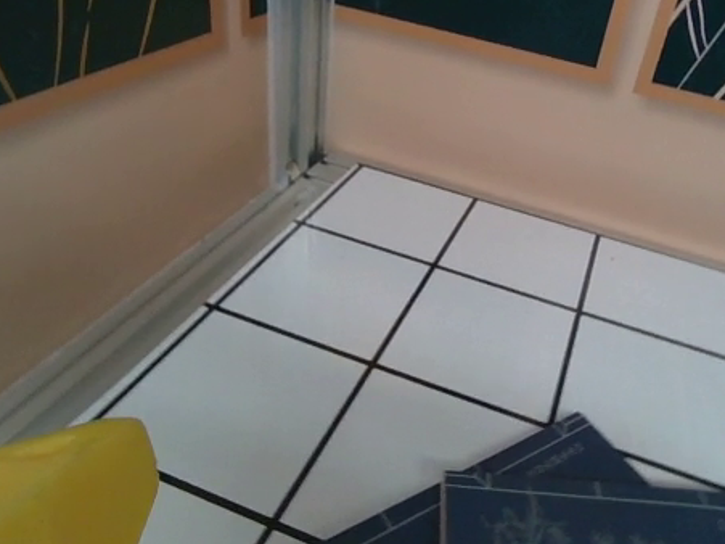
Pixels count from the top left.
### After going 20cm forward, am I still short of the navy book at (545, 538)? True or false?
False.

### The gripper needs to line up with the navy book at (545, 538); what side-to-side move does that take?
Right: 3.4cm.

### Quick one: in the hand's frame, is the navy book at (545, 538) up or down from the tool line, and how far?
Down: 15.9cm.

